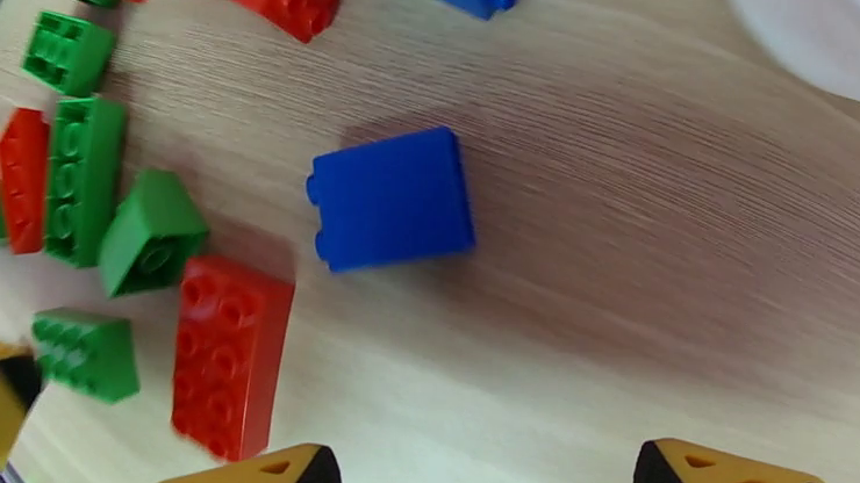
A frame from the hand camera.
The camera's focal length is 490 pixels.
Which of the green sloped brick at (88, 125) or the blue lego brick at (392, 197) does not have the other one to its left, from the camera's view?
The green sloped brick
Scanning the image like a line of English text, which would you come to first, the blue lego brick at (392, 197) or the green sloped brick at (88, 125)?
The green sloped brick
